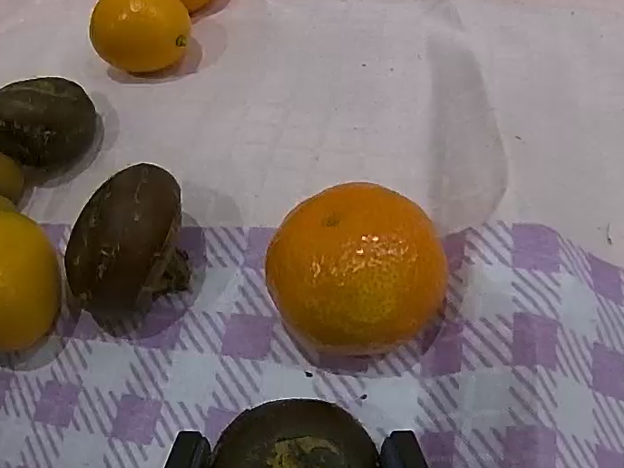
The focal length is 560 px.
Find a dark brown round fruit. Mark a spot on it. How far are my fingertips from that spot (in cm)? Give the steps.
Where the fingertips would meet: at (297, 458), depth ≈ 12.9 cm
Dark brown round fruit: at (121, 257), depth ≈ 13.0 cm
Forward = object depth - fingertip depth = 13.0 - 12.9 = 0.1 cm
Right of the fingertips ≈ -4.2 cm
Down from the fingertips ≈ -4.8 cm
Straight-line distance = √(forward² + right² + down²) = √(0.1² + (-4.2)² + (-4.8)²) = 6.4 cm
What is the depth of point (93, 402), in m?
0.144
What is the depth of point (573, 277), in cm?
12.4
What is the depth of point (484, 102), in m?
0.164
